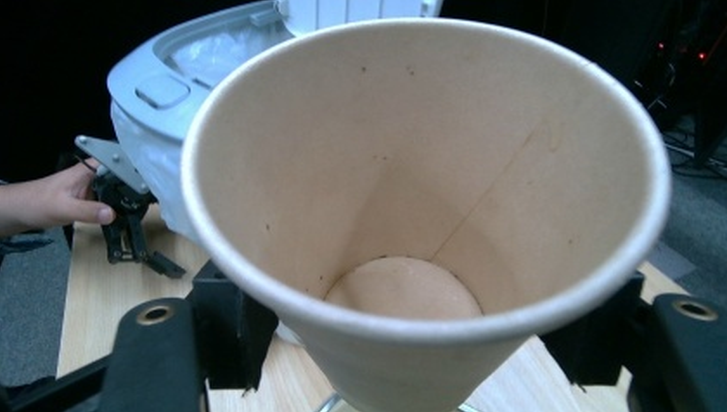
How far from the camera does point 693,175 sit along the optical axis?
150.1cm

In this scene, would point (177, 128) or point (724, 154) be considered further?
point (724, 154)

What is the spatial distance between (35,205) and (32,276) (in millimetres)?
1182

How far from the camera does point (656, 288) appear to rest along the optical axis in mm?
394

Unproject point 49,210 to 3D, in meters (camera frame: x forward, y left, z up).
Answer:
(0.375, 0.315, -0.004)

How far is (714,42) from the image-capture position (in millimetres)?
1553

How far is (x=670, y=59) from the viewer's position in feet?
4.975

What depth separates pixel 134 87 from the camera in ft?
0.710

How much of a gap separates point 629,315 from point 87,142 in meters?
0.411

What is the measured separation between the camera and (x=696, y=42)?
5.057 feet

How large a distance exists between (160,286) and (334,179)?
1.281 ft

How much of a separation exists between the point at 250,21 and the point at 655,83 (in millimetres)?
1842

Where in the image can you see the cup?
(431, 213)

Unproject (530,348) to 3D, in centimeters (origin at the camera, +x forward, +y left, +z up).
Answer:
(34.9, -15.6, -13.3)

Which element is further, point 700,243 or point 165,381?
point 700,243

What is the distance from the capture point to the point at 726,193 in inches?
56.16

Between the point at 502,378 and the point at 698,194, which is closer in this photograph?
the point at 502,378

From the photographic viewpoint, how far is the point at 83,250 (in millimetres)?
450
